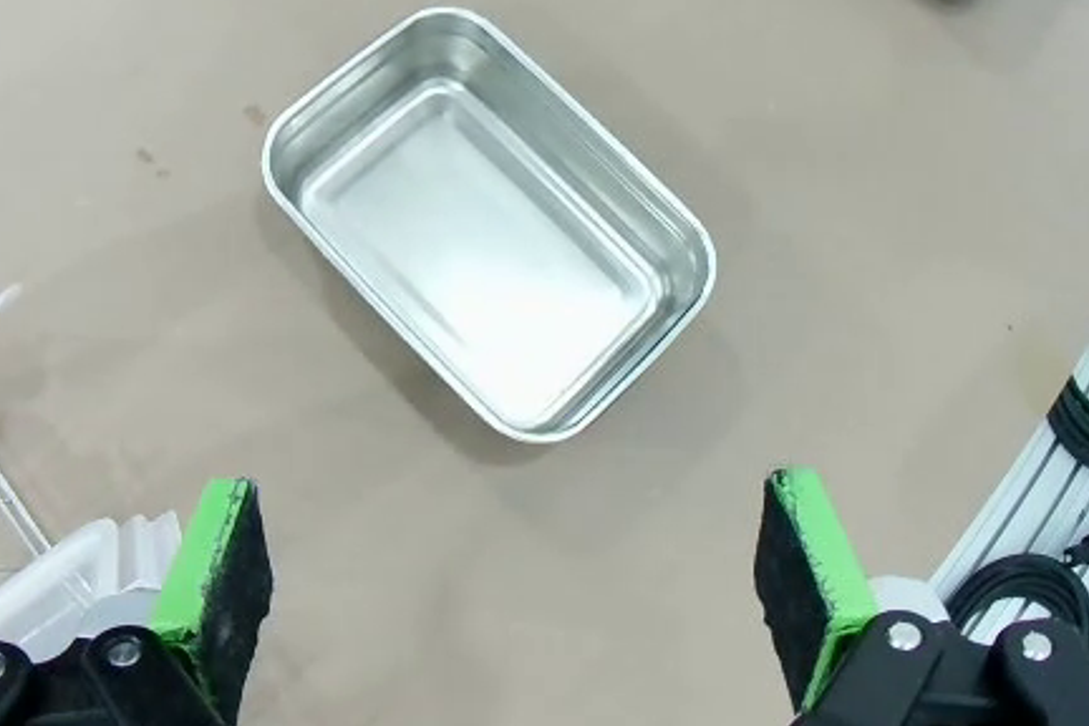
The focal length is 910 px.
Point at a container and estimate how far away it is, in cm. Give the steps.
Pixel: (525, 255)
Edges: (387, 318), (588, 116)
Size in pixels = √((588 − 387)² + (318 − 116)²) = 285 px
Real size ≈ 12.8 cm
Depth = focal length × real size ÷ size in pixels = 910 × 12.8 ÷ 285 = 40.9 cm
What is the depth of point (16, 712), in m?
0.08
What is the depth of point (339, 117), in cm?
42.9
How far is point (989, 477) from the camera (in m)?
0.42
